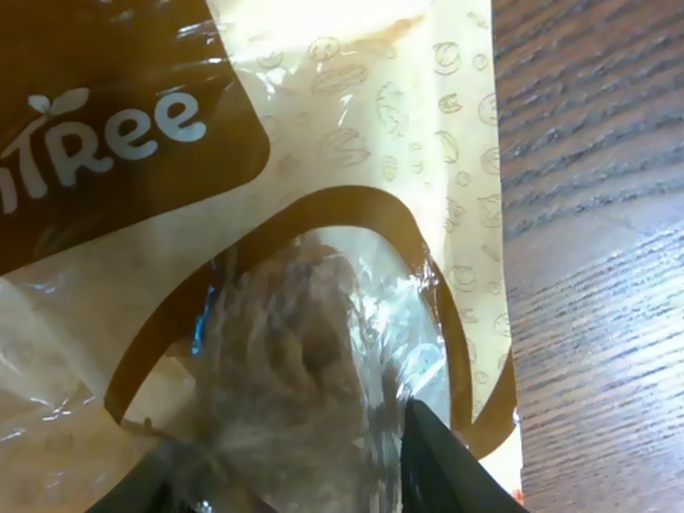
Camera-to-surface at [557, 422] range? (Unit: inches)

4.1 inches

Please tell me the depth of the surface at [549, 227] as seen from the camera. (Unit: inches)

3.5 inches

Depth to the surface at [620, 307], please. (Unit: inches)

3.7 inches

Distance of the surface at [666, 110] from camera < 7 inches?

Yes

